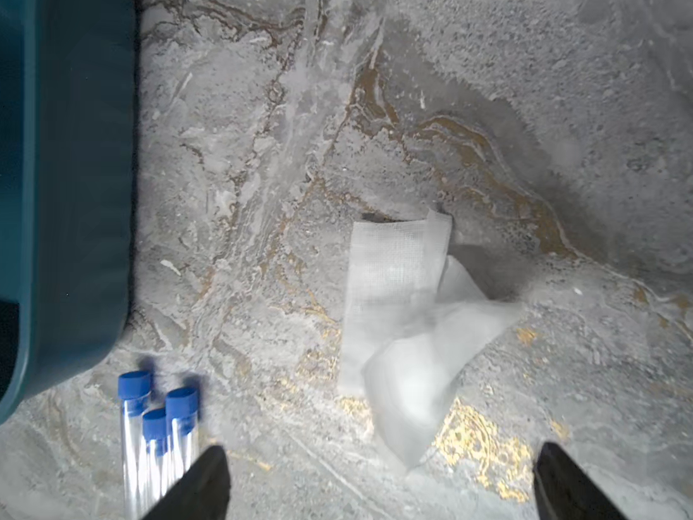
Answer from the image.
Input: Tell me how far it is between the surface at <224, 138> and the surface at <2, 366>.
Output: 7.4in
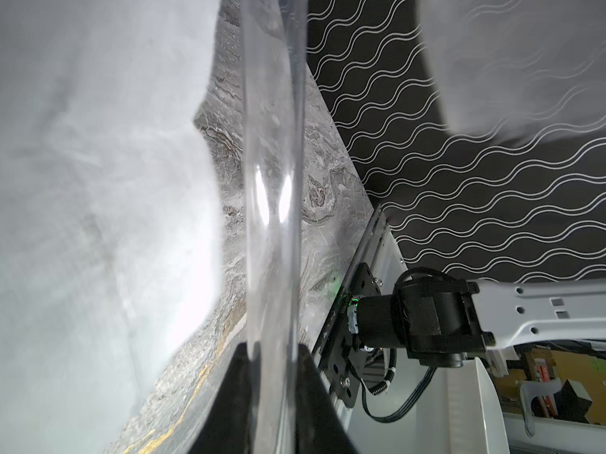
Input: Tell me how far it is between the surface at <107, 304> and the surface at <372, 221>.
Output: 19.2in
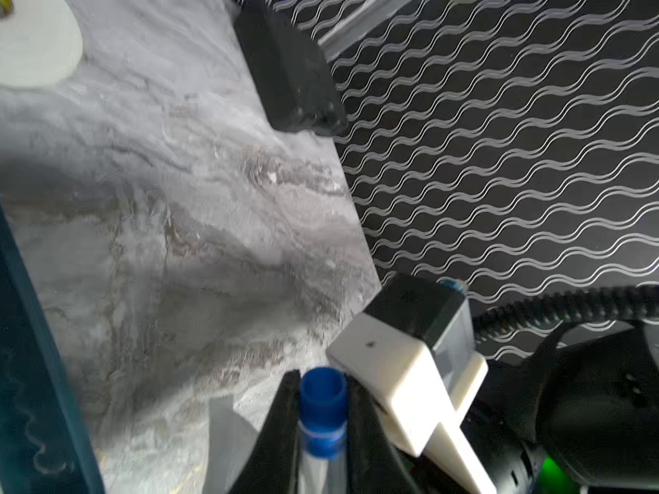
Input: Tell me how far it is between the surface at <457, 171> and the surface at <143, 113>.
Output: 22.8in
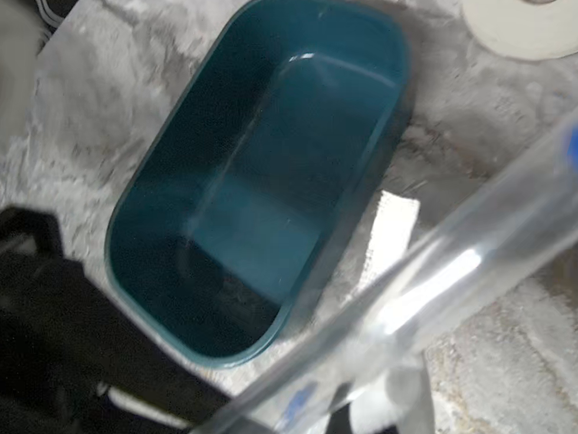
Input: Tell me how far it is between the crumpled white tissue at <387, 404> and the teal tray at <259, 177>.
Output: 11.1in
